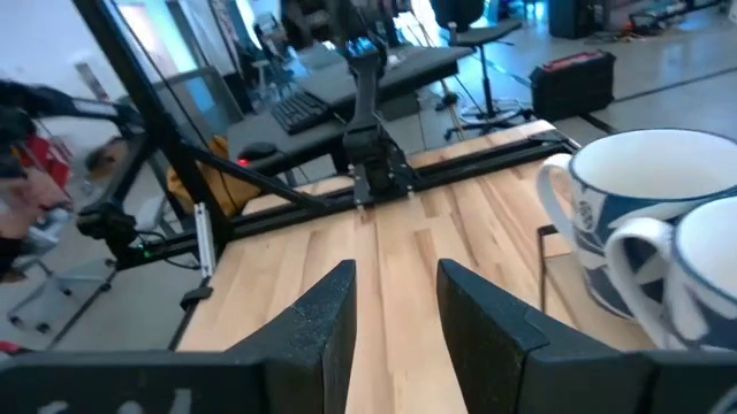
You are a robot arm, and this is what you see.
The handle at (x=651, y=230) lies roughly 5.9 inches from the fingertips.
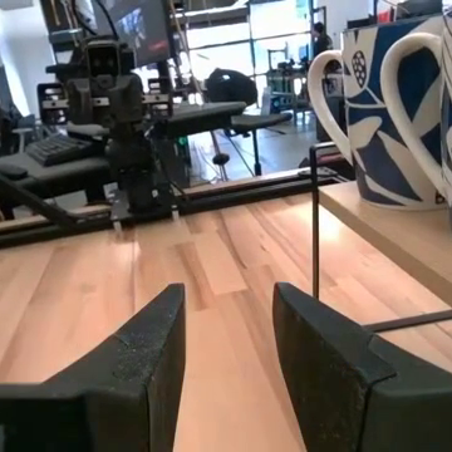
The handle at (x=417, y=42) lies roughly 6.6 inches from the fingertips.
